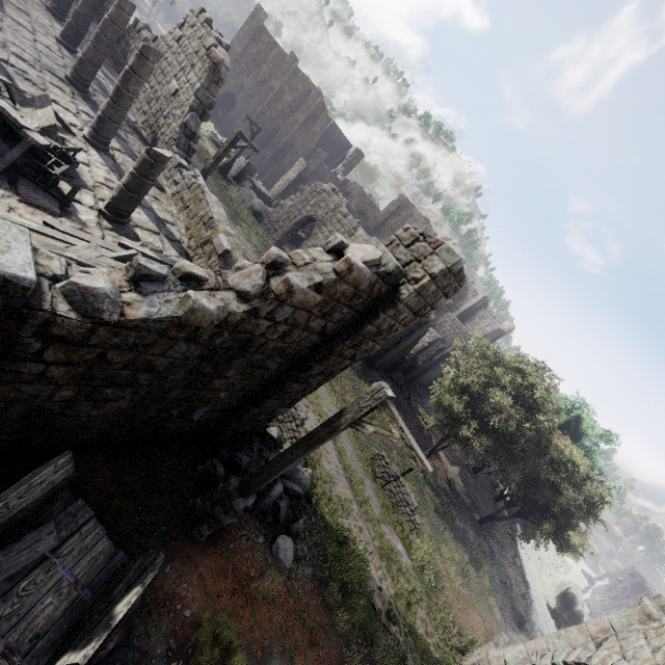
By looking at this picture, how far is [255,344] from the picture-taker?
18.8 ft

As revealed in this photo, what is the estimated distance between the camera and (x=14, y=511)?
3.81 metres

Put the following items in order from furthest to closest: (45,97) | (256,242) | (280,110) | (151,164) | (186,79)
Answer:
(280,110) > (256,242) > (186,79) > (45,97) > (151,164)

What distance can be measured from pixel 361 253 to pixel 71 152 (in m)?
9.02

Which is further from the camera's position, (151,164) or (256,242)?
(256,242)

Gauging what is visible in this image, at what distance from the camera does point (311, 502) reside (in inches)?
390

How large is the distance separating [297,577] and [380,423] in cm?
1166

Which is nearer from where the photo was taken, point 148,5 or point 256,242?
point 256,242

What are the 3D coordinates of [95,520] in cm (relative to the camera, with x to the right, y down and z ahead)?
(-341, 269, 477)

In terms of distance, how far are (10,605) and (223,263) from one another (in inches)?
321

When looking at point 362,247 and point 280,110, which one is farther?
point 280,110

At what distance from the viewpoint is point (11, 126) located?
7.64 m

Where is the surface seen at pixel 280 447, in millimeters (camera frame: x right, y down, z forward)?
(-1626, 3558, 10305)

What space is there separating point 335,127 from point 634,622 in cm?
5814

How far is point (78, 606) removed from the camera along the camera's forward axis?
13.2 ft

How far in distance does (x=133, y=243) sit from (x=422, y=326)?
19001mm

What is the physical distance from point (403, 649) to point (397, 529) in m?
3.90

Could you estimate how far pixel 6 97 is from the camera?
8391mm

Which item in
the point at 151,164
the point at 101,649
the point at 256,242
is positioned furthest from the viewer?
the point at 256,242

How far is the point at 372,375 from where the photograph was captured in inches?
948

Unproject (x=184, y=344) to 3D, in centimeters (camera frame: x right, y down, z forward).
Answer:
(-214, 17, 480)

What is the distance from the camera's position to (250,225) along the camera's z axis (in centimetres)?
2420

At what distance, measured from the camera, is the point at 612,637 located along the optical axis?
29.6 feet
